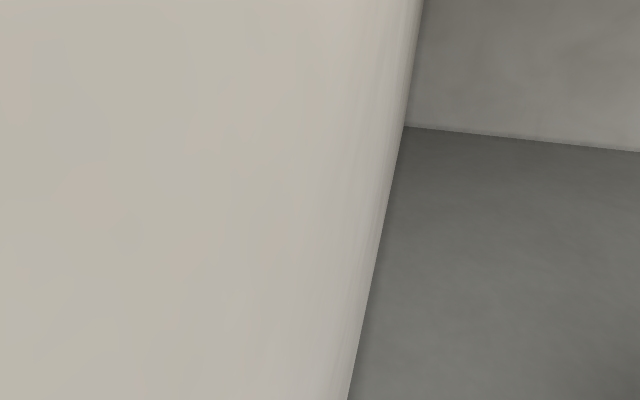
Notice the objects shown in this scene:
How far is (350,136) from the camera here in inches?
9.86

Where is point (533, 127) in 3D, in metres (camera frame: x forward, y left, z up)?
(2.235, -1.488, 0.505)

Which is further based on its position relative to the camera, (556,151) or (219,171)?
(556,151)

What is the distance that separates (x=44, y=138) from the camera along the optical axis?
0.129ft

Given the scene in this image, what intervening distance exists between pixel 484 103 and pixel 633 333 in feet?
5.25

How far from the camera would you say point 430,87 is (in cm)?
227.5

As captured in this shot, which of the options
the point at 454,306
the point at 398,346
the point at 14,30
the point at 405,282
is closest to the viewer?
the point at 14,30

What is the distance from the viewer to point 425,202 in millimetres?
1711

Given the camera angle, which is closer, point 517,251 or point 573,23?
point 517,251

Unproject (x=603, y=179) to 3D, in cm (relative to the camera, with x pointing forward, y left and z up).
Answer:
(187.8, -166.0, 12.0)

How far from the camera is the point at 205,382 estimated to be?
0.09 metres

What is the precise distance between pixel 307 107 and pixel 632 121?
280.8 centimetres

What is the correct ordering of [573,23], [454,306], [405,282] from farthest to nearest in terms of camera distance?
[573,23]
[405,282]
[454,306]

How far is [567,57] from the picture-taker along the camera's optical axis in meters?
1.95

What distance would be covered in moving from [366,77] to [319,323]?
0.690 ft

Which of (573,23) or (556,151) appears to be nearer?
(573,23)

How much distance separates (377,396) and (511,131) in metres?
2.09

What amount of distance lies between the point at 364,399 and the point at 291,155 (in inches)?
40.61

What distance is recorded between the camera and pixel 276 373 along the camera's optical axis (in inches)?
6.25

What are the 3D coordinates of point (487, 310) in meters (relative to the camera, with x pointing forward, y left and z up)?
(1.185, -0.619, -0.408)

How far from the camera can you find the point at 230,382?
0.11 m

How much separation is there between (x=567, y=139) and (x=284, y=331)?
273.1cm

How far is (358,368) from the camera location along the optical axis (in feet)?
3.35
